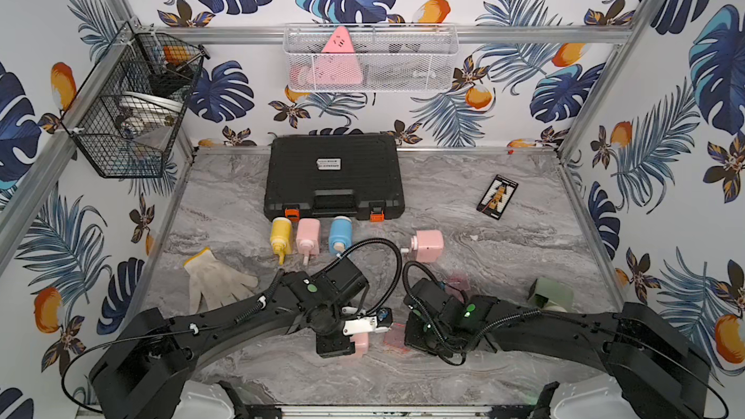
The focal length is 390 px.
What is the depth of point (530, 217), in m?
1.089
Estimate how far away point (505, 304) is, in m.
0.611
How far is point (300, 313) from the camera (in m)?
0.567
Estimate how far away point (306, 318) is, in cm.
59.1
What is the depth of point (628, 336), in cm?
48.6
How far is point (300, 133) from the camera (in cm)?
124.7
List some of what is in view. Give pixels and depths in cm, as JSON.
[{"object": "black plastic tool case", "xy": [316, 172], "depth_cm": 108.8}]
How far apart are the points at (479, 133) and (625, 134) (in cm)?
38.8
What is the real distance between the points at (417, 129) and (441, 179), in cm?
17.7
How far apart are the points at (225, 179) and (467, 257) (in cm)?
72.3
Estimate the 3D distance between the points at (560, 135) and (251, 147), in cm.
99.4
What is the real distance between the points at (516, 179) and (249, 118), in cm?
82.2
